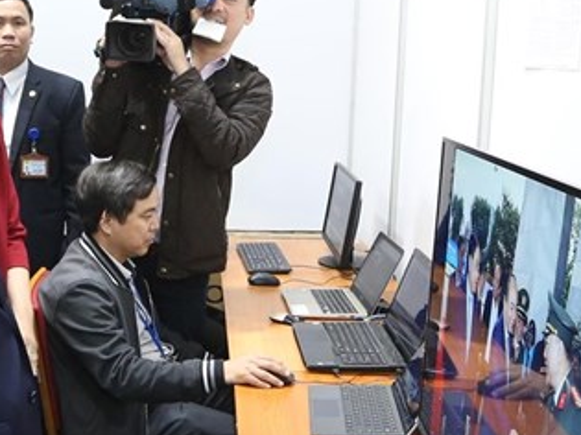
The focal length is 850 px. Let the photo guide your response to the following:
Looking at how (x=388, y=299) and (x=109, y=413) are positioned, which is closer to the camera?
(x=109, y=413)

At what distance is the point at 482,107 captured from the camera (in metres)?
2.09

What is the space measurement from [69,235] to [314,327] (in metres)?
1.16

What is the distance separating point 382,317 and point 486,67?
2.66ft

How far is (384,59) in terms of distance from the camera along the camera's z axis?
330 cm

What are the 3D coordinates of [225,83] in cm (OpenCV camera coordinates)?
(-20, -40, 258)

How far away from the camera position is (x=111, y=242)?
2151mm

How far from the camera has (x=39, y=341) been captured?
2.01 metres

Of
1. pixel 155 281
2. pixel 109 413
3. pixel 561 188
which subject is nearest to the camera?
pixel 561 188

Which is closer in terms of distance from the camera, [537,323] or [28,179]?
[537,323]

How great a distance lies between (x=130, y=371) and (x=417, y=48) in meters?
1.44

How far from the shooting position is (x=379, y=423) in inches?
69.8

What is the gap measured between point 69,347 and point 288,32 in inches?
88.1

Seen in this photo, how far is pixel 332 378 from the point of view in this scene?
2.07 m

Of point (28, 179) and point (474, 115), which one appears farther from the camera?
point (28, 179)

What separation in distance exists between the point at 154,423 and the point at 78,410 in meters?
0.21

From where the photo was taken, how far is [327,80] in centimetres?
391

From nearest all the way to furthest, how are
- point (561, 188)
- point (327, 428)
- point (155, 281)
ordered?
point (561, 188)
point (327, 428)
point (155, 281)

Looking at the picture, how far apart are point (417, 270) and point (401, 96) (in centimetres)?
94

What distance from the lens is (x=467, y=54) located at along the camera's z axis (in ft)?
7.34

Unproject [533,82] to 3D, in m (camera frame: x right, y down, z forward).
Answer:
(0.49, -0.27, 1.80)

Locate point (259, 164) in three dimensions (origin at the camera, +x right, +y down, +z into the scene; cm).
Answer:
(-15, -24, 394)

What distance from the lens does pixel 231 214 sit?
3.96 metres
